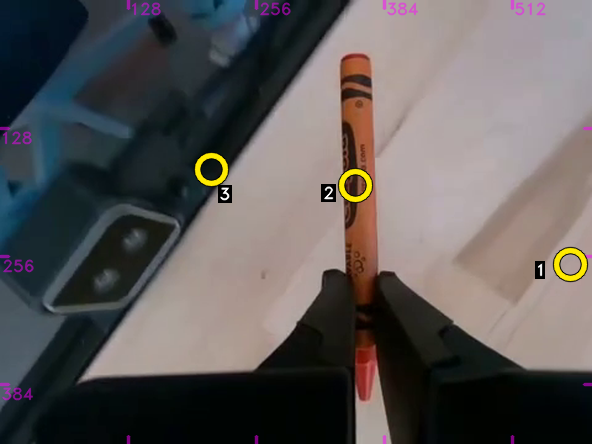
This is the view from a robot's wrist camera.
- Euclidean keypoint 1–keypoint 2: 0.111 m
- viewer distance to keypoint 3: 0.178 m
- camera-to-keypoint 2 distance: 0.099 m
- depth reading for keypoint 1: 0.150 m
